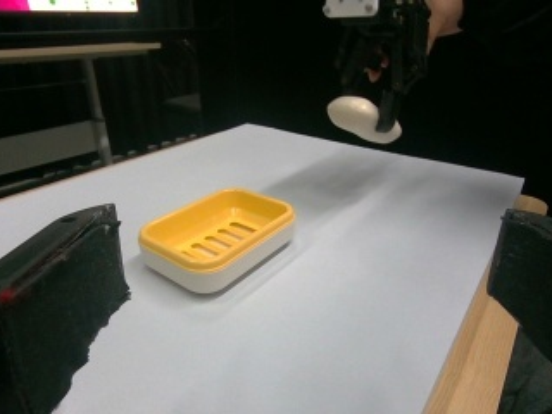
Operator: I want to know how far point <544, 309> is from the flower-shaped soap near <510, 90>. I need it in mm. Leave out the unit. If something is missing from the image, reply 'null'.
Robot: null
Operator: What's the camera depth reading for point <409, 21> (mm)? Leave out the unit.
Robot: 347
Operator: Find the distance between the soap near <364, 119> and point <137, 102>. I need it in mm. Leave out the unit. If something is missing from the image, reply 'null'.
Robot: 2299
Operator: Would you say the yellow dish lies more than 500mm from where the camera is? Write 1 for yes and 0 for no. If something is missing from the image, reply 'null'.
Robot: 0
